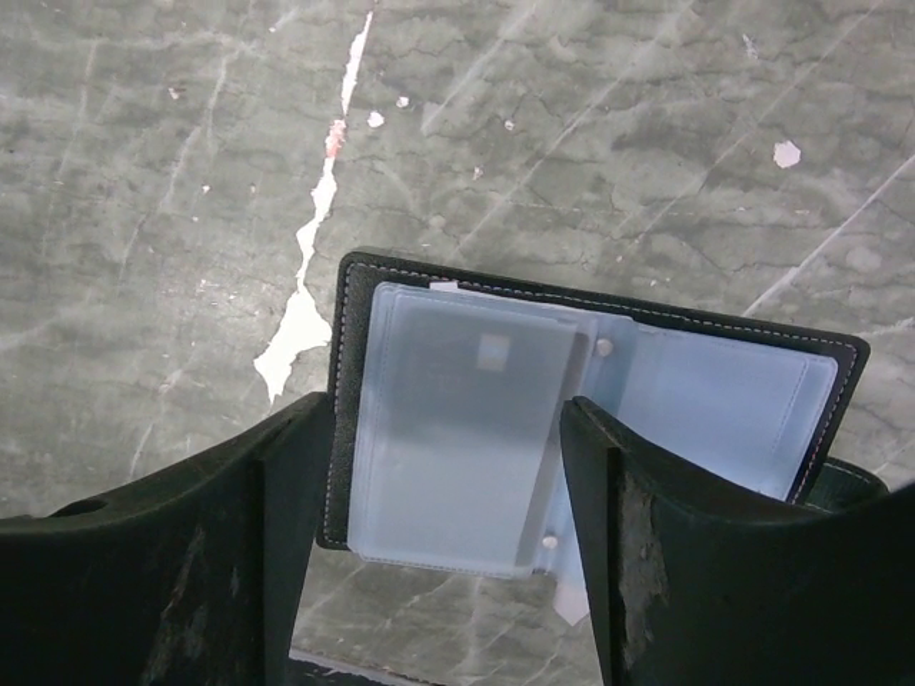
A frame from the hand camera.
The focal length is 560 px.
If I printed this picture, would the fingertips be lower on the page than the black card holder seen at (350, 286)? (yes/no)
Yes.
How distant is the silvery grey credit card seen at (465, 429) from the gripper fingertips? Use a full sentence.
The straight-line distance between the gripper tips and the silvery grey credit card seen at (465, 429) is 25 mm.
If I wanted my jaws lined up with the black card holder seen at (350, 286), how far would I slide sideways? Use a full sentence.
The arm's lateral step to align the jaws with the black card holder seen at (350, 286) is 31 mm to the left.
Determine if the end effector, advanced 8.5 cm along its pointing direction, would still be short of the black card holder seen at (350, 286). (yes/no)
No.
